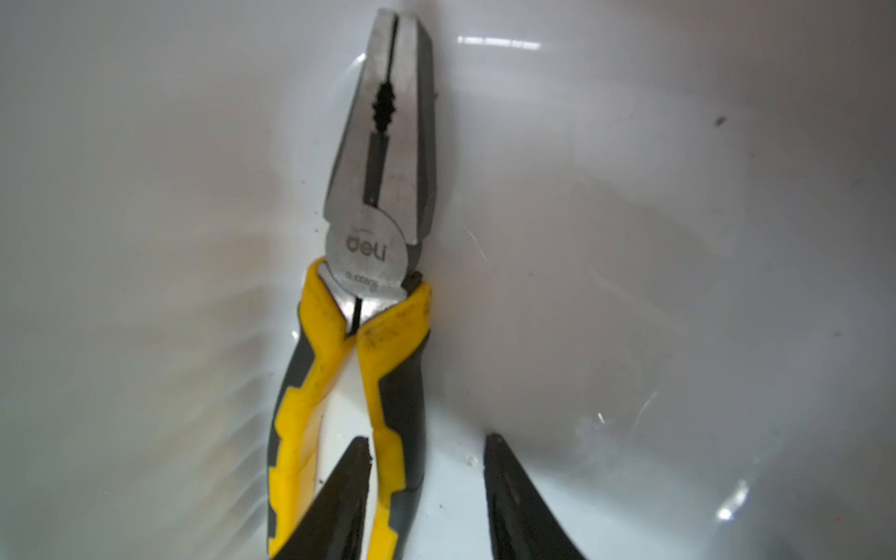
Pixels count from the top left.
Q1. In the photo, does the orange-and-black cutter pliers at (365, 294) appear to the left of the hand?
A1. Yes

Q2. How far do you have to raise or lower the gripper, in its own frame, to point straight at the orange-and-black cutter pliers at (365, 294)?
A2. 0.051 m up

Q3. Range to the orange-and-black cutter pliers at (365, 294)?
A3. 0.075 m

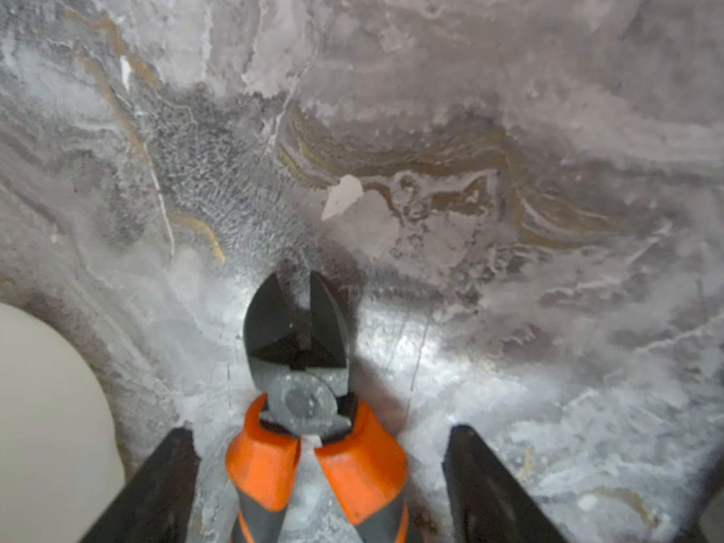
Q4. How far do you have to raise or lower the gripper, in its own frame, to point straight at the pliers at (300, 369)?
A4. 0.007 m up

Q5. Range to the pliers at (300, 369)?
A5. 0.106 m

